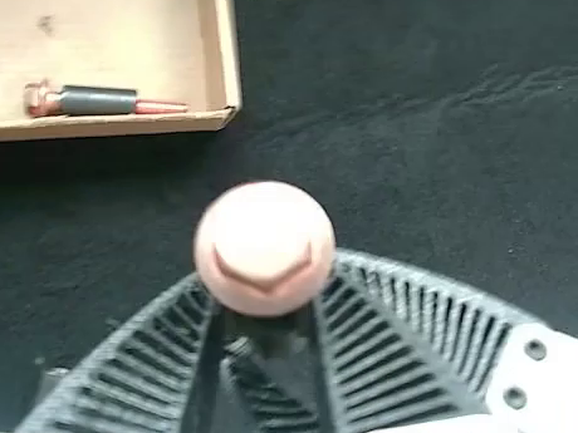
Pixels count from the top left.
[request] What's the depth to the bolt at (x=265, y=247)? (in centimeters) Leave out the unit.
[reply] 9.4
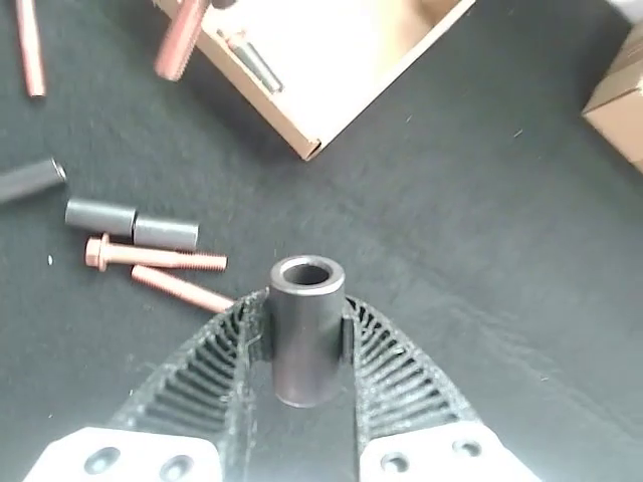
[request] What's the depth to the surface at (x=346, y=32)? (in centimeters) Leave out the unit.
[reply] 31.9
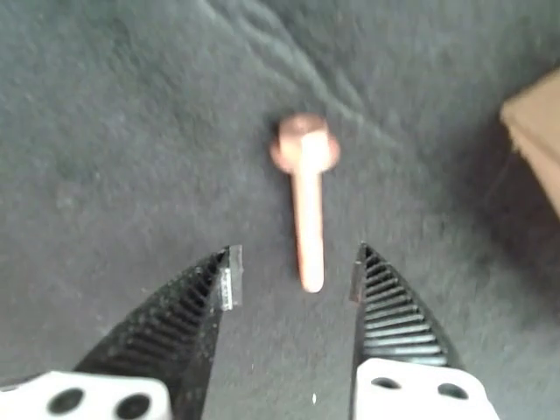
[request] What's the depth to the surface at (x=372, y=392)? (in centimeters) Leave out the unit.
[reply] 7.6
